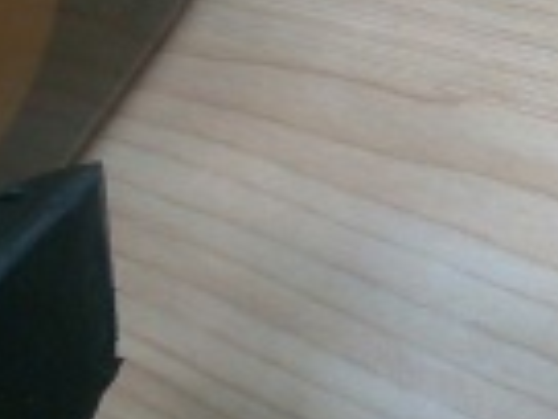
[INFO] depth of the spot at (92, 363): 96 millimeters
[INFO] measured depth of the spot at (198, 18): 198 millimeters
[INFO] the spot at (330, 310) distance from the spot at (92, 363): 59 millimeters
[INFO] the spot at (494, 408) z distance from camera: 132 millimeters
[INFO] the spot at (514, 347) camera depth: 138 millimeters
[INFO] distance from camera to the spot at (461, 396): 135 millimeters
